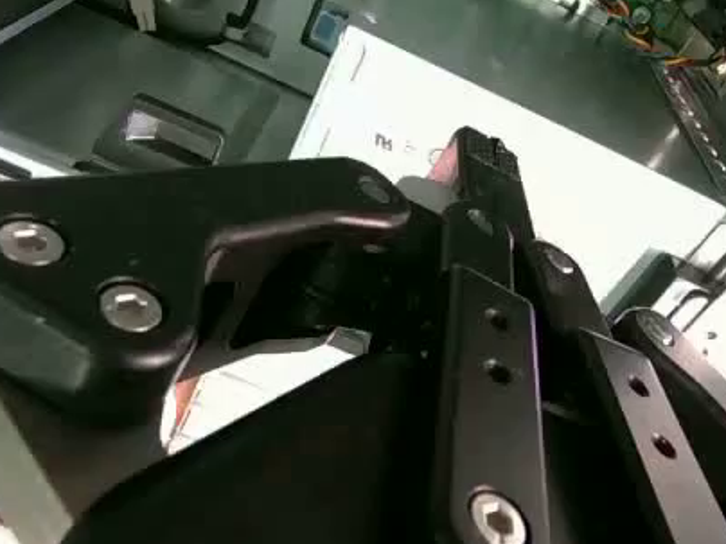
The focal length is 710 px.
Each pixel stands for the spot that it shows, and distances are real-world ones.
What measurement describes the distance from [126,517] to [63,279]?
25 mm

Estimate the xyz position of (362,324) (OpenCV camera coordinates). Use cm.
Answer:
(0.0, 0.8, 12.0)

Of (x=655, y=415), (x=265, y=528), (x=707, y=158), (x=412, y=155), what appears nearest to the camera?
(x=265, y=528)

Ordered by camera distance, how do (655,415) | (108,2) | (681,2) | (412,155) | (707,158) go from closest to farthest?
(655,415) → (412,155) → (707,158) → (681,2) → (108,2)

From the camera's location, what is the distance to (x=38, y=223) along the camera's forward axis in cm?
7.9

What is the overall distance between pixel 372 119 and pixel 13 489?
155mm

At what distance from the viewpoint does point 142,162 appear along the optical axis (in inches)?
9.16

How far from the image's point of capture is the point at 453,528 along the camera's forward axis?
0.202 ft

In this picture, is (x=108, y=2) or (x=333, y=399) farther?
(x=108, y=2)

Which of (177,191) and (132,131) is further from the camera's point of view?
(132,131)

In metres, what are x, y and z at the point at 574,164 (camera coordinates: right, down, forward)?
(0.064, -0.032, 0.208)

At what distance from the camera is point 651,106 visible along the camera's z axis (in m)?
0.256

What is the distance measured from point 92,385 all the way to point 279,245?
0.121 feet

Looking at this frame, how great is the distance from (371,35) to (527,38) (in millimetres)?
85

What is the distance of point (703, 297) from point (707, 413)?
0.130 meters

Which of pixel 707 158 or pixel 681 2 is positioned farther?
pixel 681 2

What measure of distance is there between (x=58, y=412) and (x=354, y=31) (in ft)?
0.481

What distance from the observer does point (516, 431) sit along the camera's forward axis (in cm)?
7.5

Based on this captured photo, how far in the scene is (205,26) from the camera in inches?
13.80

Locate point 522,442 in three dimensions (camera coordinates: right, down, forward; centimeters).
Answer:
(1.7, 1.8, 7.4)

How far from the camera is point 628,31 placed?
0.311m

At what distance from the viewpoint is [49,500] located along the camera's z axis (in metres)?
0.067

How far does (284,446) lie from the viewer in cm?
7.4
